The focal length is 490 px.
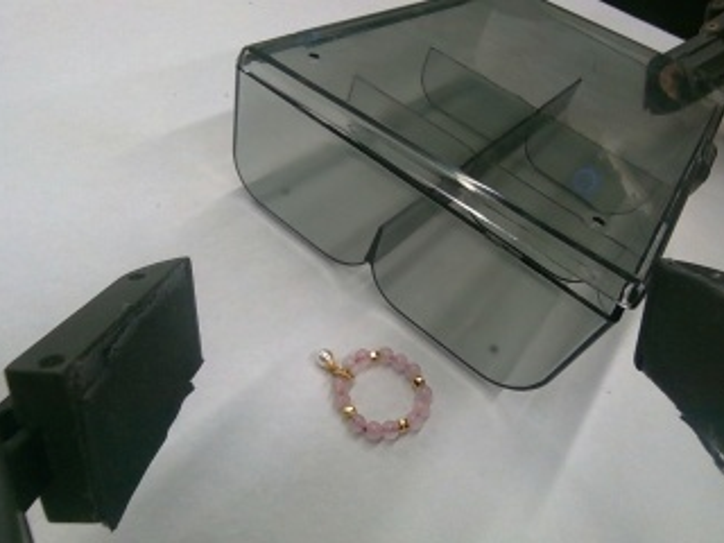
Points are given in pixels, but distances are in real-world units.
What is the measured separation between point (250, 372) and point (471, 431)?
0.202 ft

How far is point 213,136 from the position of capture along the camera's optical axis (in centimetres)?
18.9

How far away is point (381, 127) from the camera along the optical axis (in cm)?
12.9

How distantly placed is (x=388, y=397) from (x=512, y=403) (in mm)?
38

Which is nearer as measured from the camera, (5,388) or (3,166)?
(5,388)

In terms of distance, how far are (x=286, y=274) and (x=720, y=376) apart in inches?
4.41

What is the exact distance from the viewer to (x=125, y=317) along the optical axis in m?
0.070

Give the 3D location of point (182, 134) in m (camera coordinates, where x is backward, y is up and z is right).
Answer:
(-0.185, 0.052, -0.068)

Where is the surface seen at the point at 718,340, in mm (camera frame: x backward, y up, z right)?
(-75, -11, 55)

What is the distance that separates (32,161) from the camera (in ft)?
0.517

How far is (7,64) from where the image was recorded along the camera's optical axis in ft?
0.613

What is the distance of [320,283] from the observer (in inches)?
6.05

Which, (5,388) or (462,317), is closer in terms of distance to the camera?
(5,388)

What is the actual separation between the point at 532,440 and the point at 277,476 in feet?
0.232

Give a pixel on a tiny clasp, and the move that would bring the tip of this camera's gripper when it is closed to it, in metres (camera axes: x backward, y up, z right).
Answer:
(376,394), offset (-0.020, -0.027, -0.007)

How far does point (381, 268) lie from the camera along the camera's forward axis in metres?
0.150

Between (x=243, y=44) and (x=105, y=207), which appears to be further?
(x=243, y=44)

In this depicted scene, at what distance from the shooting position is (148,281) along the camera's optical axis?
3.18 inches
